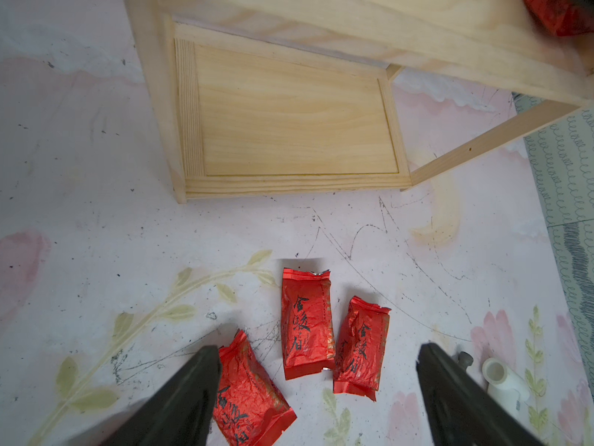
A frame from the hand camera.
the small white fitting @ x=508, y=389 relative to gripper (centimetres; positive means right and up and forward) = +26, -27, +14
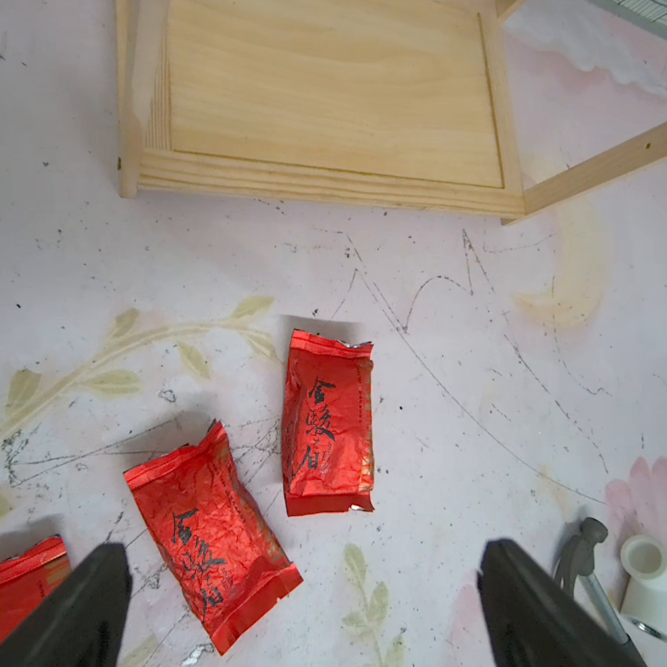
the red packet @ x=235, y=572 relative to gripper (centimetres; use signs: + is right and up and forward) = -4, -12, +9
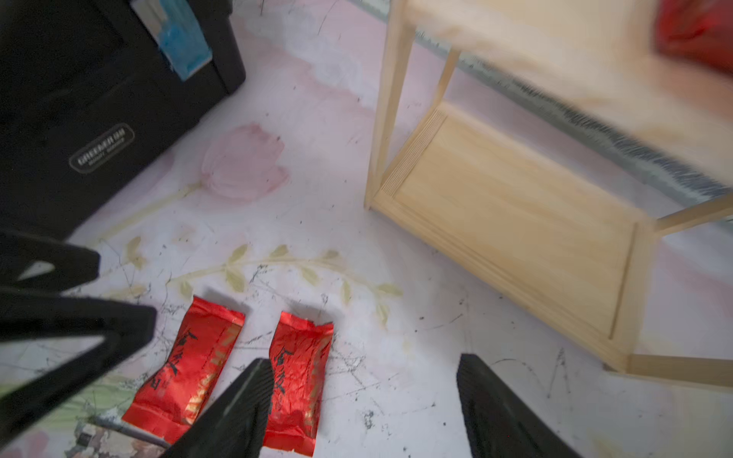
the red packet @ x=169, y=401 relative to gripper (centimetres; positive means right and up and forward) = -17, -14, +7
